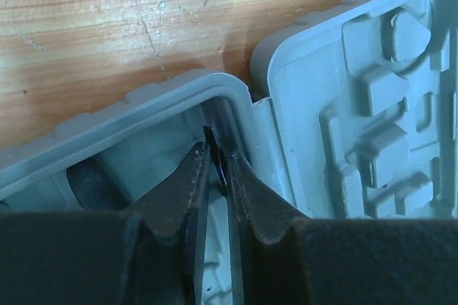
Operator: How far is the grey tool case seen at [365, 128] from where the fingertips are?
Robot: Around 9.4 centimetres.
